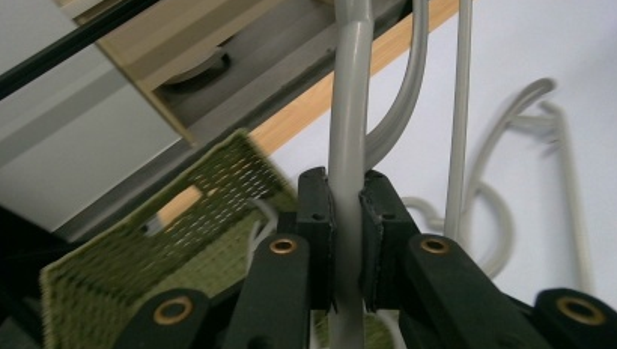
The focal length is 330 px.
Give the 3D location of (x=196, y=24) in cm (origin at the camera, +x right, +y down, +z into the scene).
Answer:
(-45.6, -60.7, 131.9)

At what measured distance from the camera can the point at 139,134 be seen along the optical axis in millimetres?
1373

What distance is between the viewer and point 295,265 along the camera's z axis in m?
0.066

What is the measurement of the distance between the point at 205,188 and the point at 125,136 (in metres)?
1.153

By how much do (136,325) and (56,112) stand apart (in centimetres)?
142.3

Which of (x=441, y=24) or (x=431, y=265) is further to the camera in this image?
(x=441, y=24)

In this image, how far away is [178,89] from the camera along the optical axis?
1.900 meters

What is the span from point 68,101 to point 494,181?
1.361 m

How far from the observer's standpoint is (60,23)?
3.421 feet

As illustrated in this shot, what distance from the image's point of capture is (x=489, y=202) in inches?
14.11

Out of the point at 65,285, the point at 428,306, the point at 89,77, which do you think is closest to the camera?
the point at 428,306

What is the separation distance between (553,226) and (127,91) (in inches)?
54.79

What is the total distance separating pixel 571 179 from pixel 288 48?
164.9 centimetres

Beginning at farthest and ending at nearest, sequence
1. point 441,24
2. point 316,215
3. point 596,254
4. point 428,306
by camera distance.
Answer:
point 441,24 → point 596,254 → point 316,215 → point 428,306

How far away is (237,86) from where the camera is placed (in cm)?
173.1

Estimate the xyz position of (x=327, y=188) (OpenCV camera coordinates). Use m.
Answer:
(0.005, 0.004, 0.094)

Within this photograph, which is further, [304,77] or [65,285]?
[304,77]

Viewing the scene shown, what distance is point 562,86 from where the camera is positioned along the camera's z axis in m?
0.416

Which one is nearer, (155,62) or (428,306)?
(428,306)

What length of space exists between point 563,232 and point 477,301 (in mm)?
346

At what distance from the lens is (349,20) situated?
9.4 centimetres

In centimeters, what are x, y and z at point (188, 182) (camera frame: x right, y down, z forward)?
(-13.7, 0.9, 37.2)

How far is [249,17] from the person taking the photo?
1.427 meters
